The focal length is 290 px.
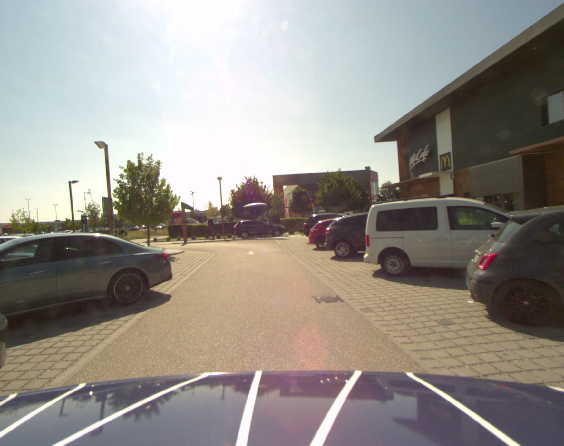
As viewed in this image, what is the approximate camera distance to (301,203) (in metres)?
61.7

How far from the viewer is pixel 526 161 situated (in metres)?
15.7

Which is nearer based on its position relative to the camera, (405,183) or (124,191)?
(124,191)

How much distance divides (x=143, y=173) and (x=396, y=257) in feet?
42.0

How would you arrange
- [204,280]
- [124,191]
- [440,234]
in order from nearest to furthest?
[440,234] → [204,280] → [124,191]

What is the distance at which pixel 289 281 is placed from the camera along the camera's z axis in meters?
8.03

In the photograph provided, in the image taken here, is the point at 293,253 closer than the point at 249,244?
Yes

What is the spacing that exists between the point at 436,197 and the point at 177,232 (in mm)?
25703

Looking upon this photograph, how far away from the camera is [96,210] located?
32319 mm

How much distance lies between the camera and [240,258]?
13.3 meters

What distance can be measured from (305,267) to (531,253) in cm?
690

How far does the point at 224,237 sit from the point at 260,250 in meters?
13.3

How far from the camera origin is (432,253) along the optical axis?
6.75 m

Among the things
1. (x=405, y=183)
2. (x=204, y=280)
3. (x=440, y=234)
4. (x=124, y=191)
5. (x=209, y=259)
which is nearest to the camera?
(x=440, y=234)

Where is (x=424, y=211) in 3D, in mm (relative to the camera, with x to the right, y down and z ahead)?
(3168, -267, 6949)

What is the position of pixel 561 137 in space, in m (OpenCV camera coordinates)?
(13.02, -3.99, 15.00)

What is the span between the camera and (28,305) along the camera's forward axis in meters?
4.30

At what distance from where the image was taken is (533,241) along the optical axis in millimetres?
3986

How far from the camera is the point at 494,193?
17.7 meters

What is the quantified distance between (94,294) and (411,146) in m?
28.5

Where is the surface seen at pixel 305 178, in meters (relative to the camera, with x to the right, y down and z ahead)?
(5.10, -10.60, 71.68)

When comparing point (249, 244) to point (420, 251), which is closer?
point (420, 251)

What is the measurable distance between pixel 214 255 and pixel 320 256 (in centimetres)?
570
